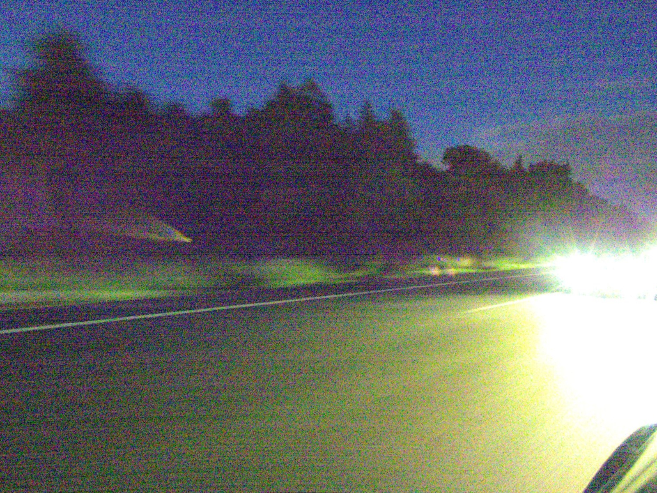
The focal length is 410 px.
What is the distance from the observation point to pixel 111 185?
669 inches

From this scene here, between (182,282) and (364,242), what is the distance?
528 inches

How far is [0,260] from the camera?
11.2 meters

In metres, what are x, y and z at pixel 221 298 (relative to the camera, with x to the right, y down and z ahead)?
(-2.93, 1.37, 11.06)

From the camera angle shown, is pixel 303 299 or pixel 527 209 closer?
pixel 303 299

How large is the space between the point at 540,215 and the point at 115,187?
4450cm

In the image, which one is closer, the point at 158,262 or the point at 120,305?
the point at 120,305

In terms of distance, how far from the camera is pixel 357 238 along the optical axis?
2453cm

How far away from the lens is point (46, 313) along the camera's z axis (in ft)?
27.5

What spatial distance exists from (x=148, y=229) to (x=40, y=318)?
29.3 ft

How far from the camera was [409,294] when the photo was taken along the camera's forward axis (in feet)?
40.8

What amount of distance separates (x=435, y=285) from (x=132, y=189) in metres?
12.6

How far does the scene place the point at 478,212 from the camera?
3882cm

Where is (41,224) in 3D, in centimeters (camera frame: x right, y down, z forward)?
(-1012, -75, 1383)

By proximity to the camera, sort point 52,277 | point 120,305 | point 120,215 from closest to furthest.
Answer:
point 120,305, point 52,277, point 120,215

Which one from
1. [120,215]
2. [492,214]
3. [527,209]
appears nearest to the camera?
[120,215]

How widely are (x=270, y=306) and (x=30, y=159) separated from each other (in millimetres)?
14004

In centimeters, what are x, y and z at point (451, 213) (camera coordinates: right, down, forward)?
(989, -256, 3327)

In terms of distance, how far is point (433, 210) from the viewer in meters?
33.7

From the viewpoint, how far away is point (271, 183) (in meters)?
22.3

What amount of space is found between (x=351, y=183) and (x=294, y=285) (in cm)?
1407

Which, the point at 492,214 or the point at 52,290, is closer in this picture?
the point at 52,290

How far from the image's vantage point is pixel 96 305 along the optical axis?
961 cm
